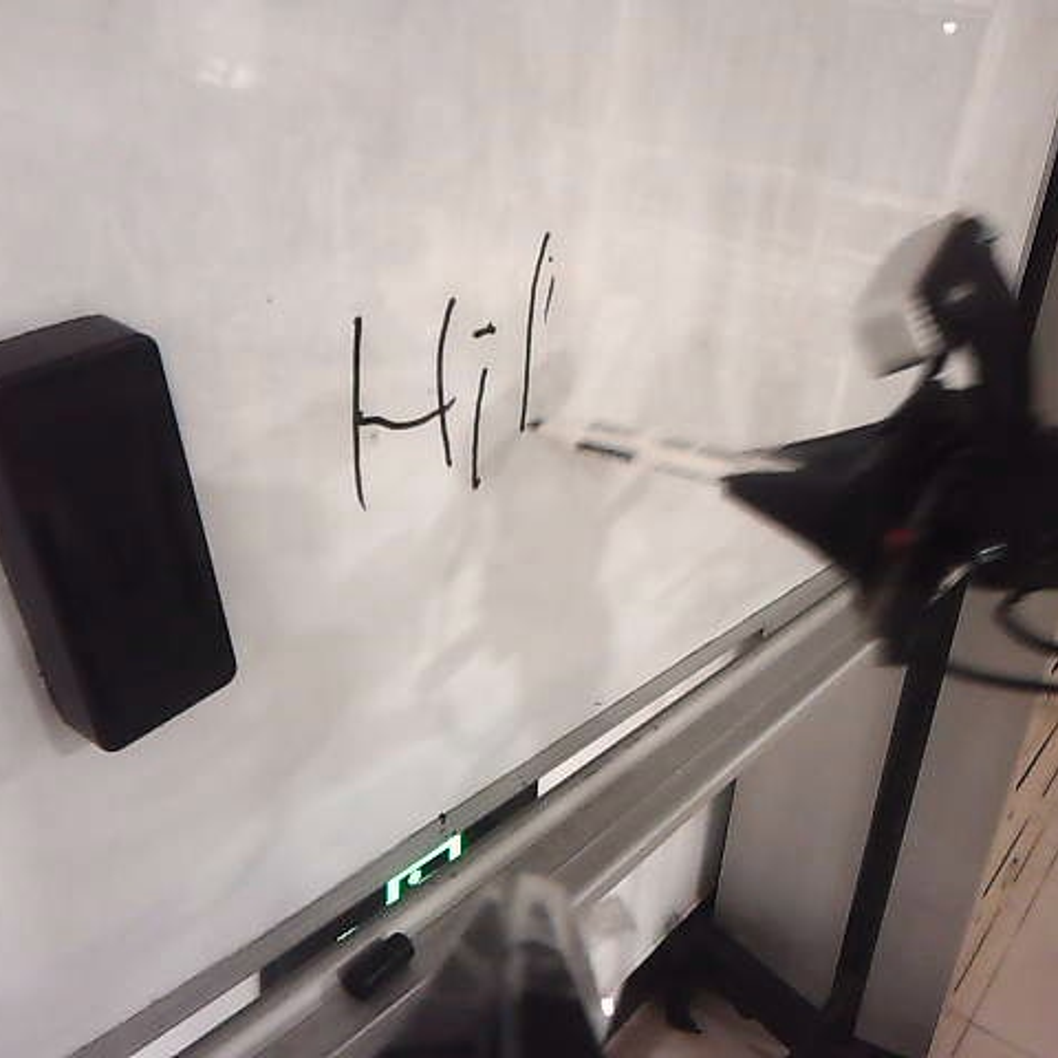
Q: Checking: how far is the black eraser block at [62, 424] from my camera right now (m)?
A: roughly 0.262 metres
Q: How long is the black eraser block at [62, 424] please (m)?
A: roughly 0.126 metres
